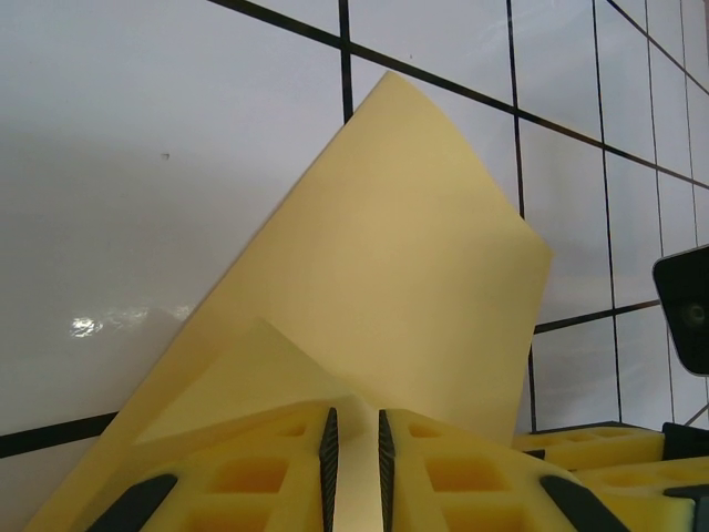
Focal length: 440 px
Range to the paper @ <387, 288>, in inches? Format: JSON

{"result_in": 5.5}

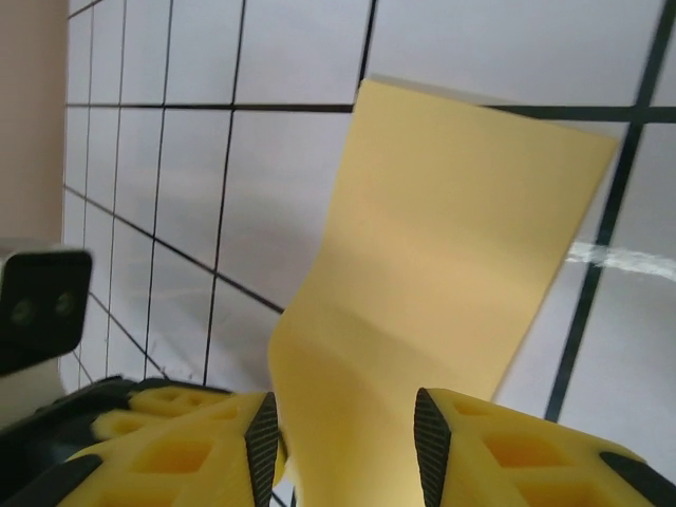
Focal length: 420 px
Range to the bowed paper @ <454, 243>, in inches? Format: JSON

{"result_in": 5.6}

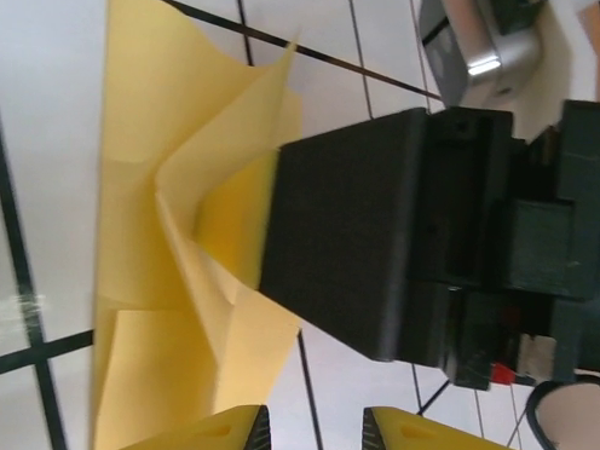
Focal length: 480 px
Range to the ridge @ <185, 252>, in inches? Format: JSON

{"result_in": 5.8}

